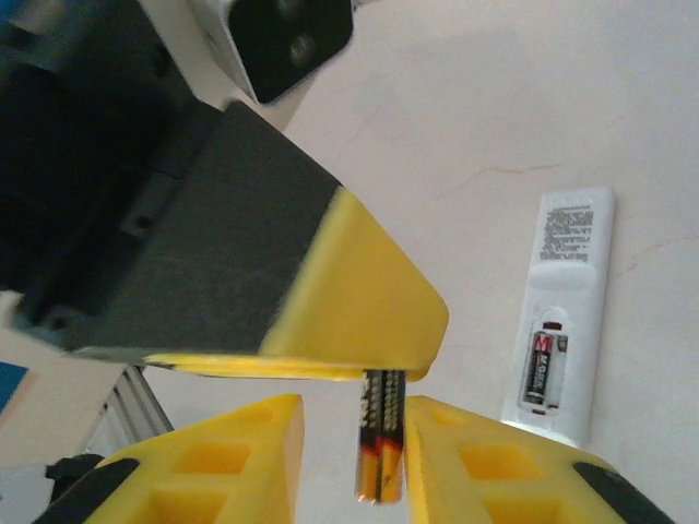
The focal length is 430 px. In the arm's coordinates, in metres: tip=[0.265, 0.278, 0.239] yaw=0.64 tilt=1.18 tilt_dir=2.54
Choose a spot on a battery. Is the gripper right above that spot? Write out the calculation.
Battery: at (542, 341)
Spot straight below the gripper: (353, 415)
Gap right in the image ≈ -0.003 m
Gap up in the image ≈ 0.090 m
Image right, in the arm's axes = (cos(yaw), sin(yaw)) = (cos(0.64), sin(0.64)) = (0.802, 0.597)
Image up, in the arm's axes = (-sin(yaw), cos(yaw)) = (-0.597, 0.802)
Move = gap right × image right + gap up × image up = -0.003 × (0.802, 0.597) + 0.090 × (-0.597, 0.802) = (-0.056, 0.070) m
New position = tip + move = (0.265, 0.278) + (-0.056, 0.070) = (0.209, 0.348) m
Distance to move = √((-0.056)² + 0.070²) = 0.090 m
Lined up (within 0.02 m)? 0.090 ≥ 0.02, so no
